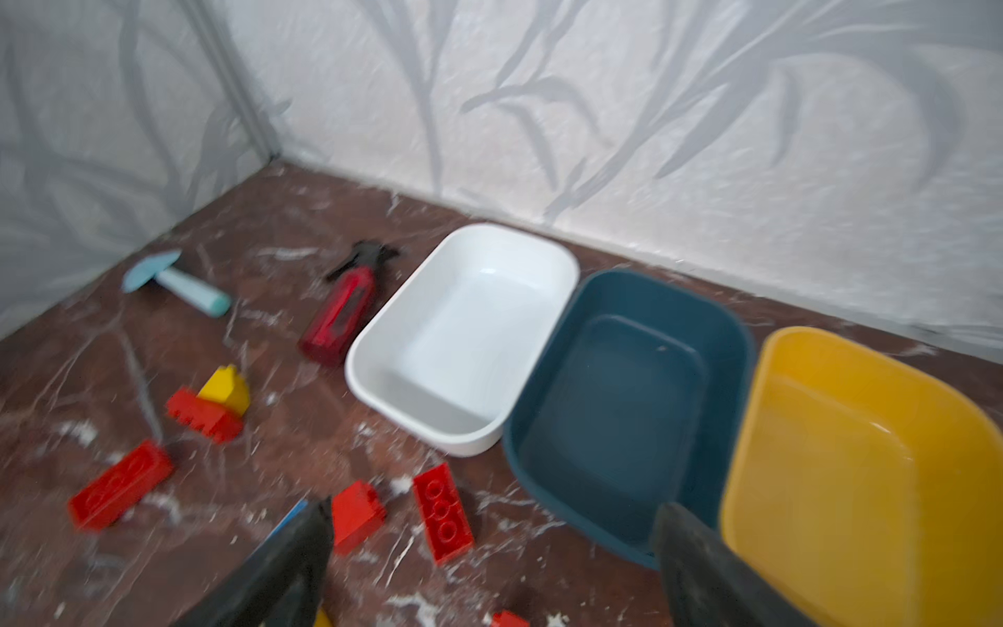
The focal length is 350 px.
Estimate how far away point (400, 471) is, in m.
0.328
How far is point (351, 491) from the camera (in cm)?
29.1
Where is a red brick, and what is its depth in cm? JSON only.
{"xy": [442, 521], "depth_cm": 28.6}
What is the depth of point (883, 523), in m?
0.287
